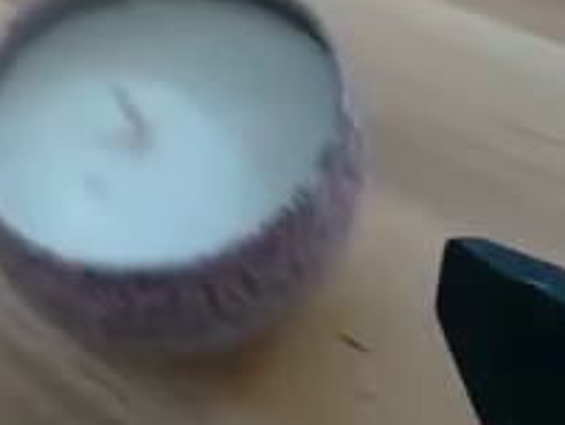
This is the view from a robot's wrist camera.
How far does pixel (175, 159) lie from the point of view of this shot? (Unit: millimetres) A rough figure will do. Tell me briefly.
The estimated depth of pixel (175, 159) from the camera is 137 millimetres.

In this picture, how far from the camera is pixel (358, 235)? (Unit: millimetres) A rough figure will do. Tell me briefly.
Pixel (358, 235) sits 165 millimetres from the camera.

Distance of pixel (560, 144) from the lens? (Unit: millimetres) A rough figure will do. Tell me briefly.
In this image, the depth of pixel (560, 144) is roughly 172 millimetres.

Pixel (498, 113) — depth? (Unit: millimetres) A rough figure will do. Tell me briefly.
Pixel (498, 113) has a depth from the camera of 176 millimetres.

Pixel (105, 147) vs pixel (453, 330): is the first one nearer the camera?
Nope

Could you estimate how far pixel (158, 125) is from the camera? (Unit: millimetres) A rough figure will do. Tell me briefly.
Pixel (158, 125) lies at roughly 141 millimetres from the camera.

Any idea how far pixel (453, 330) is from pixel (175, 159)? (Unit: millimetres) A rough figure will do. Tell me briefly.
Straight-line distance, pixel (453, 330) to pixel (175, 159): 47 millimetres.

